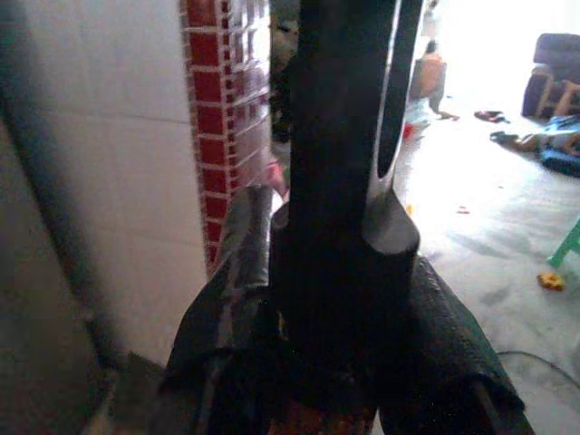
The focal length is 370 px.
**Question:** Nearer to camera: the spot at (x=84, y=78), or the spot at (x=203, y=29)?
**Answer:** the spot at (x=203, y=29)

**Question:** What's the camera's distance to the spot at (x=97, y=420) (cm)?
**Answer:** 85.3 centimetres

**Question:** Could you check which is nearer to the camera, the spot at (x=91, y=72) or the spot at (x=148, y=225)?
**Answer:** the spot at (x=91, y=72)

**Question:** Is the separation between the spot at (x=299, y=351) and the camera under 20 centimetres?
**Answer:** yes

